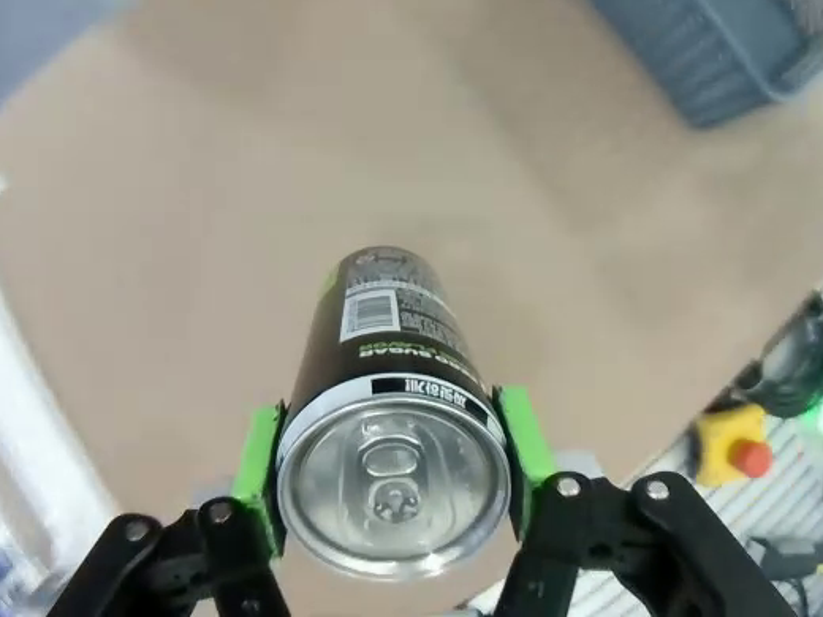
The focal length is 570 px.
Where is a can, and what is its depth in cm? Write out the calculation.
Pixel: (393, 481)
Edges: (288, 413), (494, 413)
Size in the image = 494 - 288 = 206 px
True size ≈ 4.5 cm
Distance from the camera = focal length × true size / size in the image = 570 × 4.5 / 206 = 12.5 cm
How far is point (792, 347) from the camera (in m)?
0.559
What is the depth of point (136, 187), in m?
0.437
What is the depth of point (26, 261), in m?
0.434
